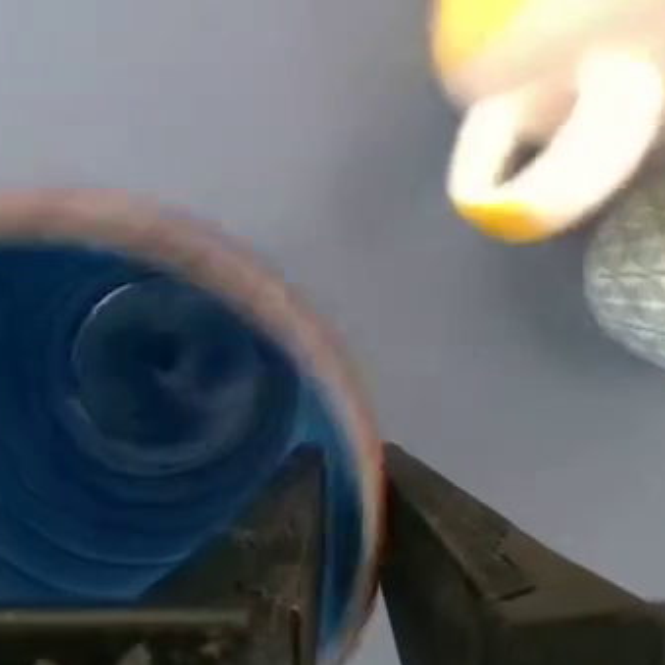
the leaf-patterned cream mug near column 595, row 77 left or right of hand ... right
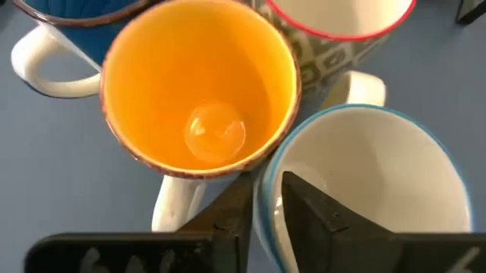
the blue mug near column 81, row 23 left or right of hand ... left
